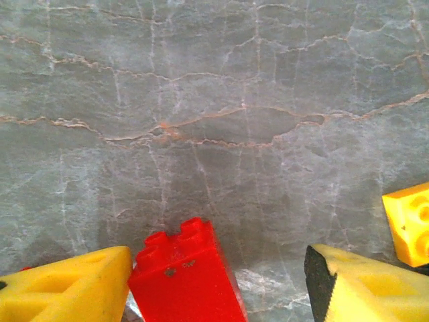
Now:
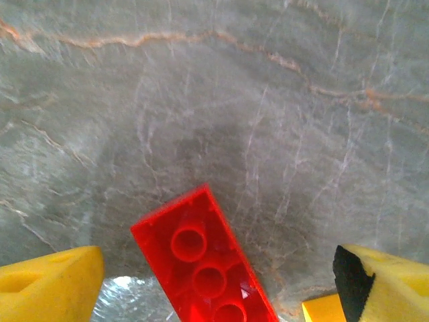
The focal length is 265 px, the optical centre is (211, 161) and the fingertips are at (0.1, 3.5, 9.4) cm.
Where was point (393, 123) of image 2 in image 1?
[198, 147]
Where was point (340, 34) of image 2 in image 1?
[116, 78]
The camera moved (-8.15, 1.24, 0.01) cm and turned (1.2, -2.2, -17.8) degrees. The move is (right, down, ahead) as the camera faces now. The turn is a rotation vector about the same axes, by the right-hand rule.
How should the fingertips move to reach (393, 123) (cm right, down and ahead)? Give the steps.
Same point in image 1: (198, 147)
Lens distortion: small
With the camera's turn undone = (198, 147) rotated by (-1.2, 2.2, 17.8) degrees = (212, 151)
Shift in x = 212 - 393 = -181 px
Pixels from centre = 212 - 211 = 1 px
Depth = (focal length * move right - pixels from centre * move ahead) / shift = (265 * (-8.15) - 1 * 0.01) / (-181) = (-2159.75 - 0.01) / (-181) = -2159.76 / (-181) = 11.9 cm
Right of the camera = (x - centre x) * depth / focal length = (393 - 211) * 11.9 / 265 = 8.2 cm
Down from the camera = (y - centre y) * depth / focal length = (123 - 161) * 11.9 / 265 = -1.7 cm
From the fingertips = (right, down, depth) - fingertips = (8.2, -1.7, 11.9) - (0.1, 3.5, 9.4) = (8.1, -5.2, 2.5) cm
Would closing now pinch that exact spot? no
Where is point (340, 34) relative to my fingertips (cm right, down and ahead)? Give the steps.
Same point in image 1: (116, 78)
Lens distortion: small
With the camera's turn undone = (116, 78) rotated by (-1.2, 2.2, 17.8) degrees = (156, 62)
Shift in x = 156 - 340 = -184 px
Pixels from centre = 156 - 211 = -55 px
Depth = (focal length * move right - pixels from centre * move ahead) / shift = (265 * (-8.15) - (-55) * 0.01) / (-184) = (-2159.75 - (-0.55)) / (-184) = -2159.2 / (-184) = 11.7 cm
Right of the camera = (x - centre x) * depth / focal length = (340 - 211) * 11.7 / 265 = 5.7 cm
Down from the camera = (y - centre y) * depth / focal length = (34 - 161) * 11.7 / 265 = -5.6 cm
From the fingertips = (right, down, depth) - fingertips = (5.7, -5.6, 11.7) - (0.1, 3.5, 9.4) = (5.6, -9.1, 2.3) cm
Would closing now pinch that exact spot? no
